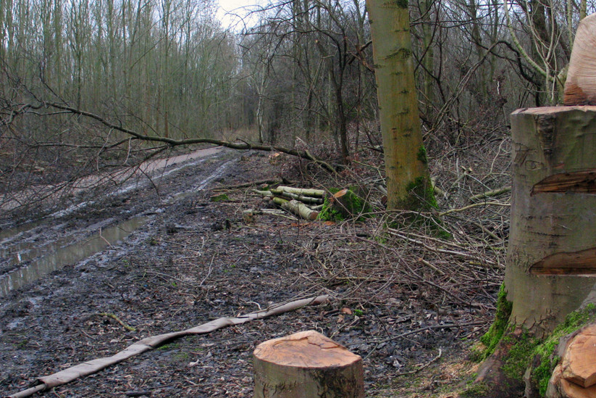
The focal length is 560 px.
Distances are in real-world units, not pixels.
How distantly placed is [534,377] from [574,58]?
1.54 m

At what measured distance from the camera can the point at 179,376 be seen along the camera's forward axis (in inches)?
149

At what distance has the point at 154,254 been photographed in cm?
750

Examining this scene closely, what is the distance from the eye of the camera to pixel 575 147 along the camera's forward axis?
245cm

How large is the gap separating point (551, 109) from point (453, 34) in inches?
542

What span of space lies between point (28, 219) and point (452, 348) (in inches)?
349

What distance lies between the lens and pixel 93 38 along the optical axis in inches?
1222

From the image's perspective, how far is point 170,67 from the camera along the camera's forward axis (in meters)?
38.1

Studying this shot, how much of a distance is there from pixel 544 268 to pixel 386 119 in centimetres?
439

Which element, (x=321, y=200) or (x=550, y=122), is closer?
(x=550, y=122)

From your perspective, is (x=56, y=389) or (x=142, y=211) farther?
(x=142, y=211)

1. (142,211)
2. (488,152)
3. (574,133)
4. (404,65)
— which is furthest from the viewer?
(142,211)

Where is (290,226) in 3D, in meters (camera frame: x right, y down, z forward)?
(-0.11, 0.44, 8.84)

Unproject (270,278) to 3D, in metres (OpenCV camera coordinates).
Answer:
(-0.30, 0.87, 6.11)

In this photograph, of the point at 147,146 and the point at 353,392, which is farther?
the point at 147,146

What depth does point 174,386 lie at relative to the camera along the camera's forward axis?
3.64 m

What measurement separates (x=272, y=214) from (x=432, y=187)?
3.95m

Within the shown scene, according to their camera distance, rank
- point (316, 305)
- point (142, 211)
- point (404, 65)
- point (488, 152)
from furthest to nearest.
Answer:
point (142, 211), point (488, 152), point (404, 65), point (316, 305)

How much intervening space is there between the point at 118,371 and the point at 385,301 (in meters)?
2.29

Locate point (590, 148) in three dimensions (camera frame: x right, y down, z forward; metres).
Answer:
(1.31, -0.23, 2.44)

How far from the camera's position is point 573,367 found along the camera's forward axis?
210 cm

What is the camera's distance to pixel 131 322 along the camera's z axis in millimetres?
5005

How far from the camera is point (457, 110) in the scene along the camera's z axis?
10.5 metres
